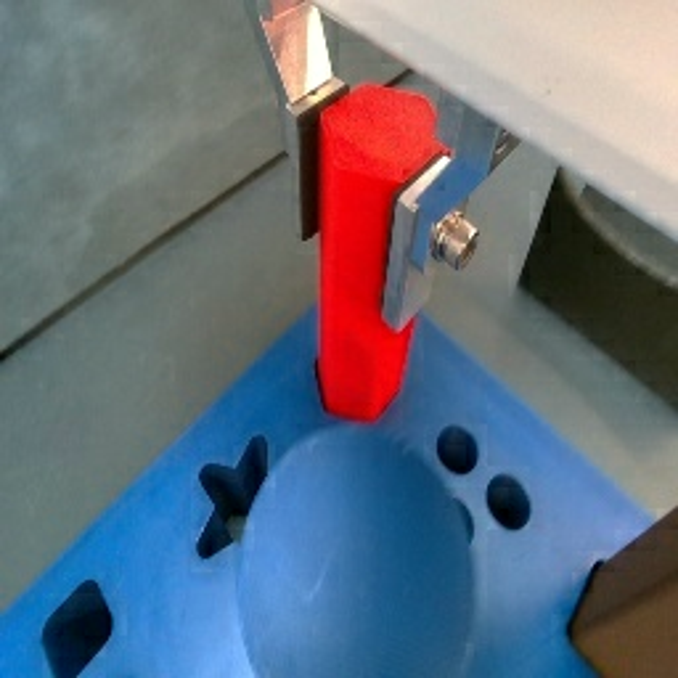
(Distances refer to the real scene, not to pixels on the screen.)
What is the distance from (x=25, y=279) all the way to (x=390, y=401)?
262 millimetres

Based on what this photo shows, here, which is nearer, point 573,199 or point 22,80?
point 573,199

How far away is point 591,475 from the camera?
0.590ft

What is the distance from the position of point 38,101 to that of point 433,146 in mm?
293

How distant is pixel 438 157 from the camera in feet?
0.407

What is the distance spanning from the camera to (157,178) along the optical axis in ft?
1.066

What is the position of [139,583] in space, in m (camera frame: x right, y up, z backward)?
(-0.080, -0.076, -0.172)

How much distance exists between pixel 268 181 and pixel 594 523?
301 mm

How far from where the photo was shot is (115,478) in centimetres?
24.1

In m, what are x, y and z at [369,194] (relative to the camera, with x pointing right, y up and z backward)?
(0.011, 0.033, -0.122)

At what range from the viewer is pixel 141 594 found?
16.9cm

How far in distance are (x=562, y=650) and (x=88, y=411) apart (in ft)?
0.884

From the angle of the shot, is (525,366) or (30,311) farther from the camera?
(30,311)

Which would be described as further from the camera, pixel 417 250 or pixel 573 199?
pixel 573 199

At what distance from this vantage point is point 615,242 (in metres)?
0.234

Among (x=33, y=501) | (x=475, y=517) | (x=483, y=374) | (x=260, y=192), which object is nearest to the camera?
(x=475, y=517)

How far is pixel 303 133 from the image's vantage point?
0.131m

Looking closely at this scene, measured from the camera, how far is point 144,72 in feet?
1.035

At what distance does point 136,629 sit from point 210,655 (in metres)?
0.032

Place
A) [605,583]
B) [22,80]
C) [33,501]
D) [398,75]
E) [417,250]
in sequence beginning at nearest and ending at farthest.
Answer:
[417,250] < [605,583] < [33,501] < [22,80] < [398,75]

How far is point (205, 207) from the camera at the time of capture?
0.345 meters

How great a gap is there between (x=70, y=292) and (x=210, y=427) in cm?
17.4

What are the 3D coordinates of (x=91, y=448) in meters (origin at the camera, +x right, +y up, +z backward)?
(-0.146, -0.049, -0.251)
